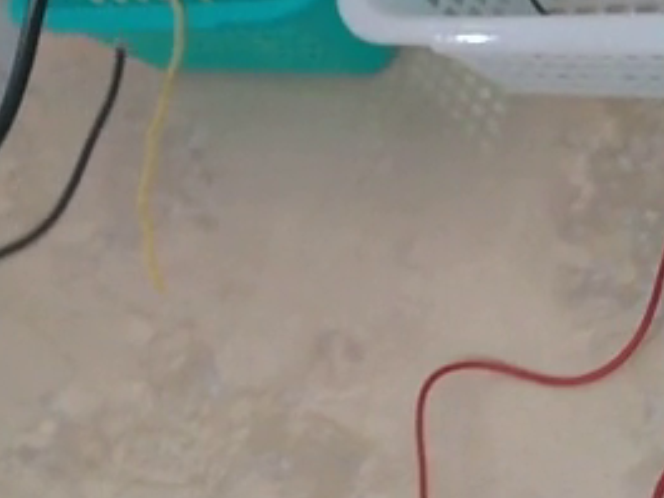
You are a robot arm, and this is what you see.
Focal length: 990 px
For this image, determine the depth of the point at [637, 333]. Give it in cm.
It's 40.6 cm away.
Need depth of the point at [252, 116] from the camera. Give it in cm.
The point at [252, 116] sits about 59.6 cm away.
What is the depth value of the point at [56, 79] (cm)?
The depth is 73.2 cm.
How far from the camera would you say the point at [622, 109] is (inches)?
18.2 in.
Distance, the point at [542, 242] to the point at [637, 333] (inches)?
Just about 2.6 in.
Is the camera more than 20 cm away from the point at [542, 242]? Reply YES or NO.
YES
